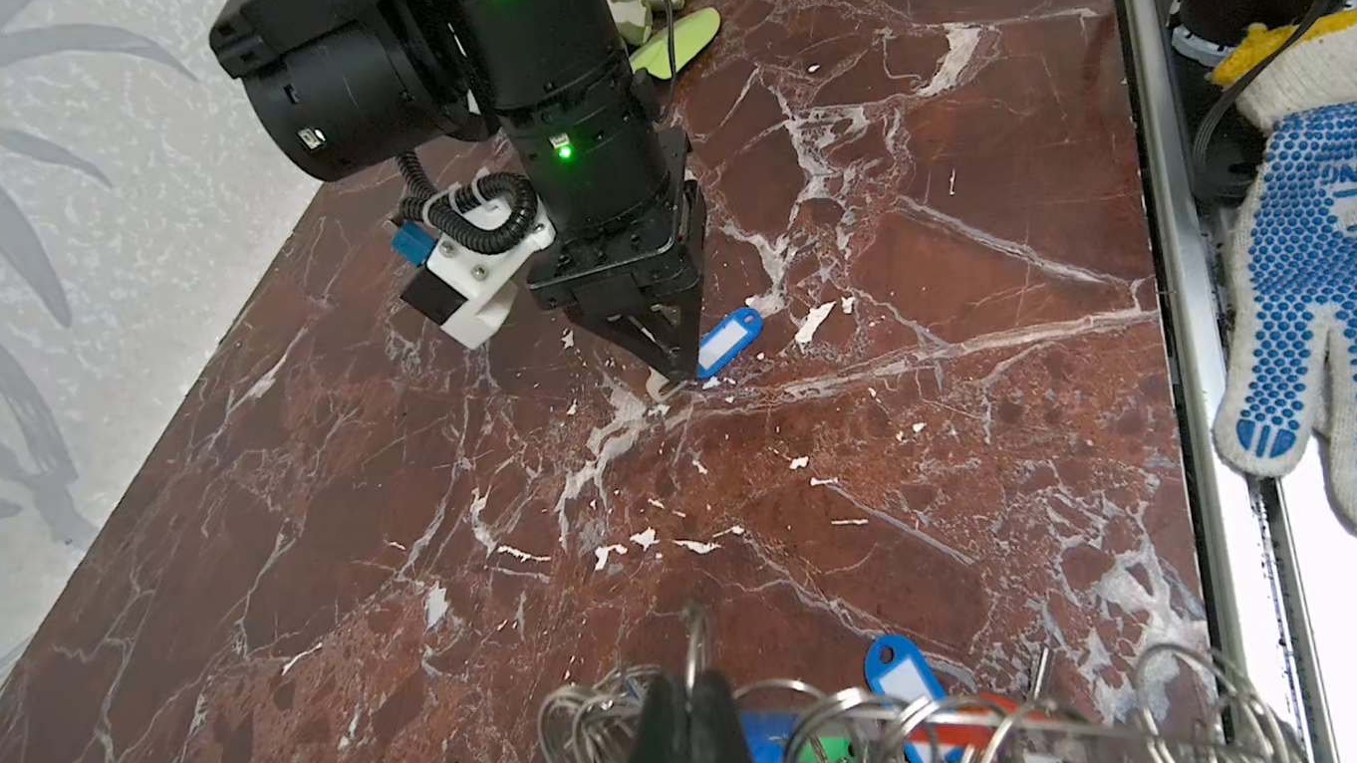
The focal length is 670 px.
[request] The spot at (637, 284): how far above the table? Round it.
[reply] 0.10 meters.
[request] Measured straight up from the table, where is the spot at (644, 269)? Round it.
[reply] 0.11 meters.
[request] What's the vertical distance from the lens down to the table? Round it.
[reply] 0.28 meters.
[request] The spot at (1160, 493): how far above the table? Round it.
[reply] 0.00 meters.
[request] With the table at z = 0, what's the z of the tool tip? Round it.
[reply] 0.19 meters.
